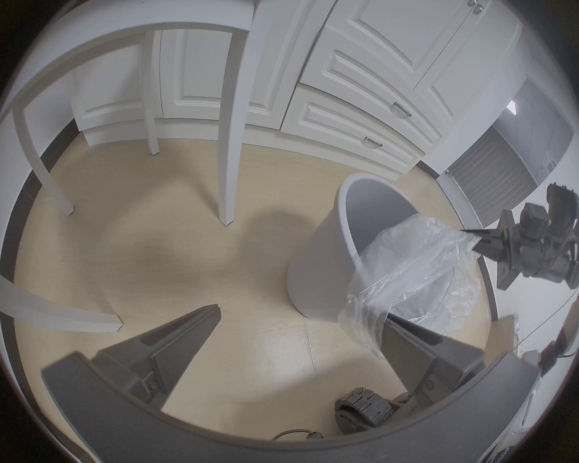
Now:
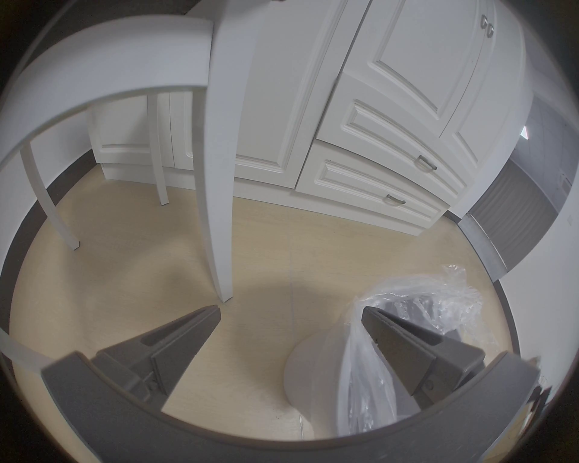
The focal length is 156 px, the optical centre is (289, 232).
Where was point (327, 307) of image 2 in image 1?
[316, 228]
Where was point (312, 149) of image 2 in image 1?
[296, 91]
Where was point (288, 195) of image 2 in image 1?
[274, 137]
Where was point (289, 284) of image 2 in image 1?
[281, 209]
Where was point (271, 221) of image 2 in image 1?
[260, 160]
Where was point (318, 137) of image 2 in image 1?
[302, 81]
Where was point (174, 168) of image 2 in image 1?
[162, 119]
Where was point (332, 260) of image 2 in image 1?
[317, 192]
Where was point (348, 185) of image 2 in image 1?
[329, 126]
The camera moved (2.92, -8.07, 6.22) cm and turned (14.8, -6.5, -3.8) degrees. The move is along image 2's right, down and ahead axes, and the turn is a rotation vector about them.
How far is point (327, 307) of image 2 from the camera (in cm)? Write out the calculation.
In image 1: (316, 228)
Lens distortion: too large to triangulate
Depth ~ 36.2 cm
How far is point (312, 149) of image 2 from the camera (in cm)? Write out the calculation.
In image 1: (296, 91)
Lens distortion: too large to triangulate
Depth ~ 40.4 cm
